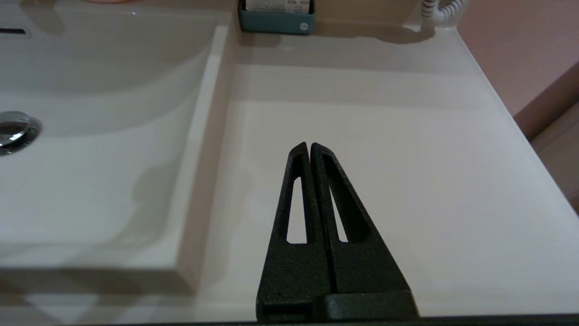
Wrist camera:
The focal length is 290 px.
Operator: Camera distance of the spot at pixel 467,270 in cm? Format: JSON
Robot: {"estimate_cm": 26.7}
Operator: What's the camera's distance to the spot at pixel 410,56 in cm? Format: JSON
Robot: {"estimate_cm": 45.3}
Operator: How far does the spot at pixel 306,21 sit from the spot at pixel 467,270 in cm? Format: JSON
Robot: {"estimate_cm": 39.5}
Operator: Does the camera see the spot at pixel 306,21 at a greater distance than the spot at pixel 55,223? Format: JSON
Robot: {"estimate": true}
